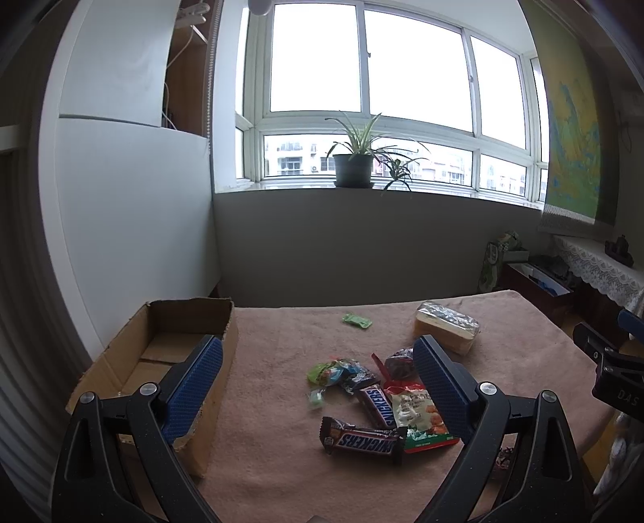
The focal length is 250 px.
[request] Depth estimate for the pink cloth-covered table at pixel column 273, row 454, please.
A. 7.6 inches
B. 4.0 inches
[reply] A. 7.6 inches
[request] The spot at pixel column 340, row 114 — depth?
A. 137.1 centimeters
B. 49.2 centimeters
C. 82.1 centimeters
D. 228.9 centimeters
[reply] A. 137.1 centimeters
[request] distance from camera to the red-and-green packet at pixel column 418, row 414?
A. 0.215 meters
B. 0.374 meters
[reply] A. 0.215 meters
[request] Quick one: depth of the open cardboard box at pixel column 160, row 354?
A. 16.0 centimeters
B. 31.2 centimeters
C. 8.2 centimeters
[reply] B. 31.2 centimeters
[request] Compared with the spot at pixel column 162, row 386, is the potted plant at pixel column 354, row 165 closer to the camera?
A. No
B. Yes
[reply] A. No
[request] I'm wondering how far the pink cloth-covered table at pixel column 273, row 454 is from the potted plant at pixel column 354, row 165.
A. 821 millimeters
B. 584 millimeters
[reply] A. 821 millimeters
